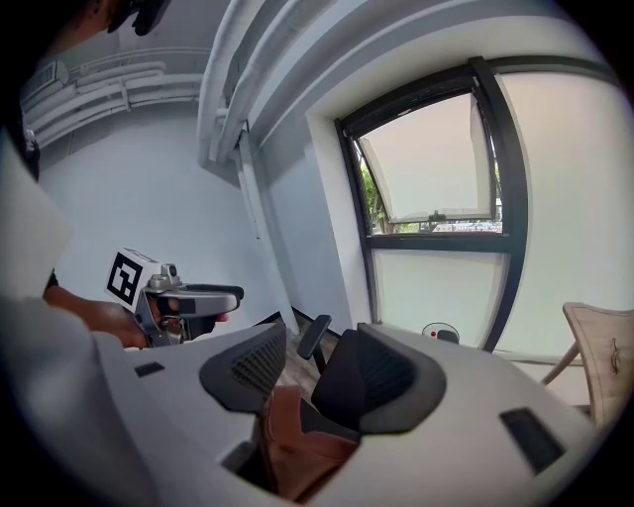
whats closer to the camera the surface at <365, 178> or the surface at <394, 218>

surface at <365, 178>

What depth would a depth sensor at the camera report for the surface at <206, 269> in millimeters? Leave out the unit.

1330

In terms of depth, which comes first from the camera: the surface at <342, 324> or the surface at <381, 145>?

surface at <381, 145>

